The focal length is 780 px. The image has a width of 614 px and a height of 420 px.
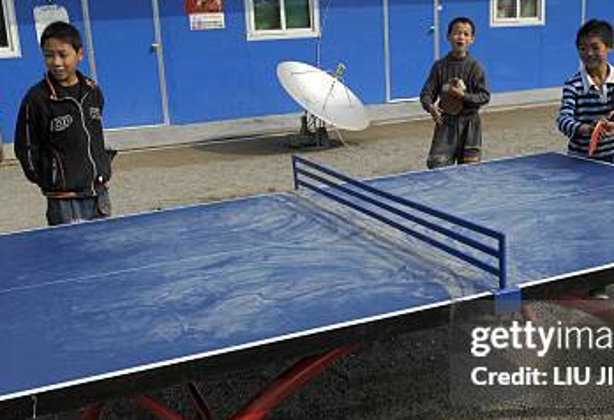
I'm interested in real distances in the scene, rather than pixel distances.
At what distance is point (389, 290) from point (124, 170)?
23.9 ft

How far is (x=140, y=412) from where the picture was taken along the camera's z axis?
12.4ft

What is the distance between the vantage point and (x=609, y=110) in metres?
4.45

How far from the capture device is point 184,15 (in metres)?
10.7

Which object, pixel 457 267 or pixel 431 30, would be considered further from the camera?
pixel 431 30

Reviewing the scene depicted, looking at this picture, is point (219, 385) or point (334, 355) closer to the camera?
point (334, 355)

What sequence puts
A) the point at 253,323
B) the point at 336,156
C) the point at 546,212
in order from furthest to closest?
the point at 336,156, the point at 546,212, the point at 253,323

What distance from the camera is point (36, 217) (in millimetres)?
7280

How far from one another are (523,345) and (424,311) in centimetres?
215

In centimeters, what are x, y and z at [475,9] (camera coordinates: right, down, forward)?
(271, -321, 1249)

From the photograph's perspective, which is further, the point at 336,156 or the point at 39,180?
the point at 336,156

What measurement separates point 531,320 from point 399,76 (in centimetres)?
836

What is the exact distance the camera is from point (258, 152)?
10178 mm

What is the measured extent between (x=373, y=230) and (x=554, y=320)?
6.11 feet

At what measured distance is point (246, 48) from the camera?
1115cm

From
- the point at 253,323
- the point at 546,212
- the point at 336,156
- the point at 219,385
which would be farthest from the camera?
the point at 336,156

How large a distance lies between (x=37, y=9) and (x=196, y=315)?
8638 mm

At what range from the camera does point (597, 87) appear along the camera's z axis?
14.5 feet

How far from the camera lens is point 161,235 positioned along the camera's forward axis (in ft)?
11.1

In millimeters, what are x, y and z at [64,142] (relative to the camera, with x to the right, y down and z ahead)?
(-1223, -342, 4042)

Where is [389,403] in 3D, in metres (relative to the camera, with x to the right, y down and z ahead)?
(0.39, 0.93, 3.71)

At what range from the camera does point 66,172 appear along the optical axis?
13.4 feet

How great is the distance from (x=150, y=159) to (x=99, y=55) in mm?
1625
